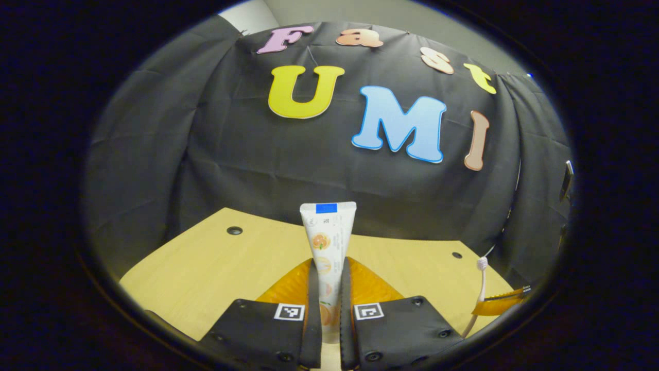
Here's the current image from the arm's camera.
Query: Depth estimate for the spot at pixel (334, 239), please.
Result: 11.0 centimetres.
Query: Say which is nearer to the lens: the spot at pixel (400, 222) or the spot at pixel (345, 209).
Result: The spot at pixel (345, 209).
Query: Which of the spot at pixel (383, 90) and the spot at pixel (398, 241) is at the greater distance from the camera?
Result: The spot at pixel (398, 241).
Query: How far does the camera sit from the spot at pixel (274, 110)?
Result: 55.9 centimetres.
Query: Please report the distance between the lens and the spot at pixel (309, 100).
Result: 54.6 centimetres.
